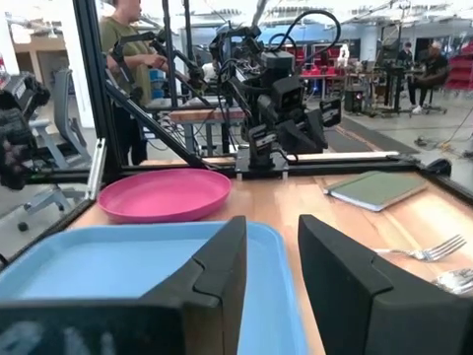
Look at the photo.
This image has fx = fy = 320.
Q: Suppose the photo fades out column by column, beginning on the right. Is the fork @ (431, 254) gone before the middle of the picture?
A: yes
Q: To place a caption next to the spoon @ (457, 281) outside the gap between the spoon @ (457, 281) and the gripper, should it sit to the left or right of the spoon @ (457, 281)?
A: right
